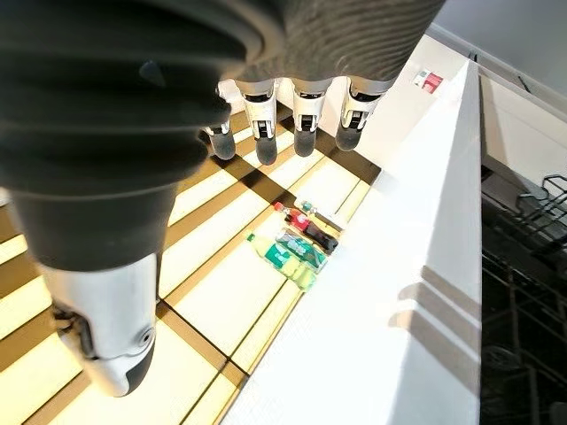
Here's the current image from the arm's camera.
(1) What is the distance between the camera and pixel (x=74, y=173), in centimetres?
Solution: 4.9
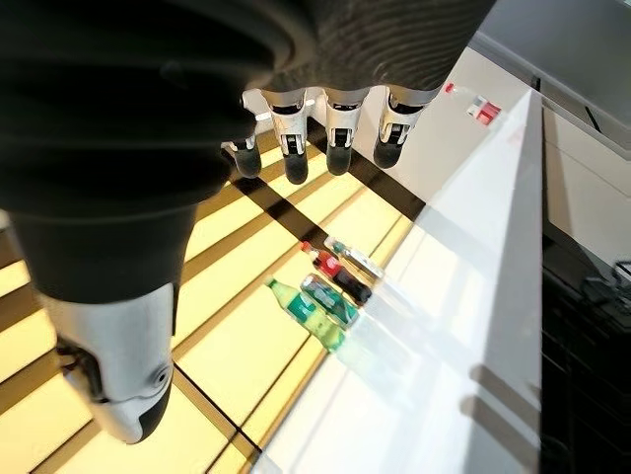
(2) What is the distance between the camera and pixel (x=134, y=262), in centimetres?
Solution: 6.4
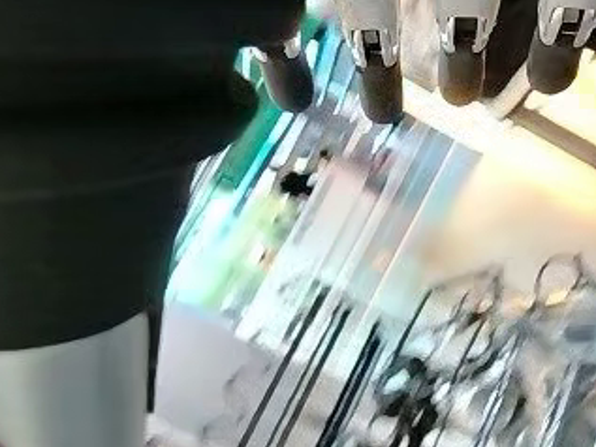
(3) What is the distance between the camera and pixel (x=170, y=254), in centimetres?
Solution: 8.9
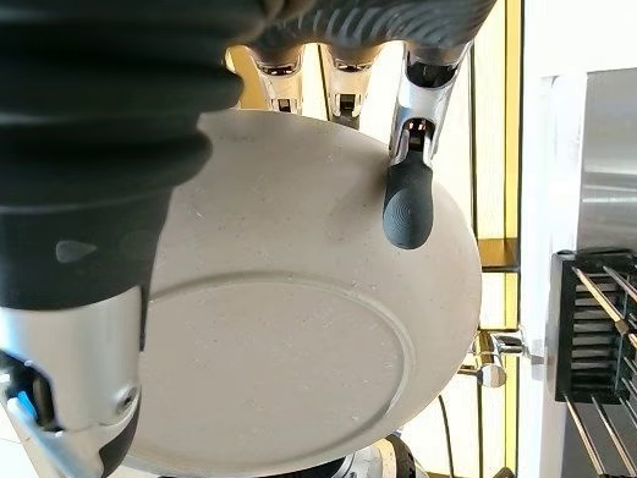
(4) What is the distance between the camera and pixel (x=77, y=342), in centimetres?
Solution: 6.9
